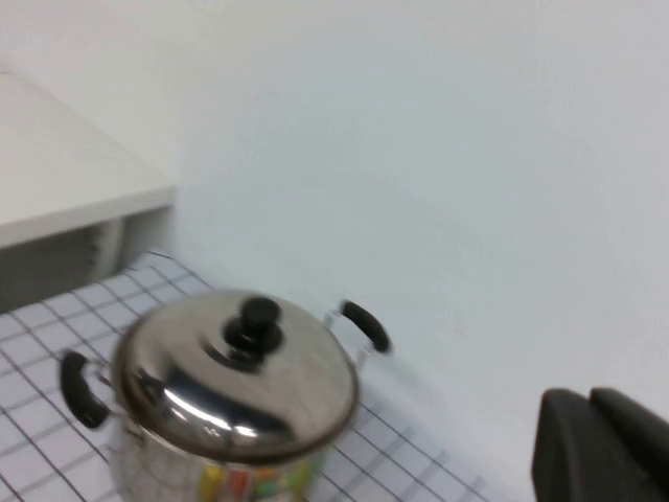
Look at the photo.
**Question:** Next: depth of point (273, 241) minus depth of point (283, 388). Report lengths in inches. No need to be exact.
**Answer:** 13 inches

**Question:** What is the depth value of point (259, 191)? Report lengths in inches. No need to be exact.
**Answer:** 33 inches

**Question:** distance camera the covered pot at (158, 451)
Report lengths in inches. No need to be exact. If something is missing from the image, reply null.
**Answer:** 19 inches

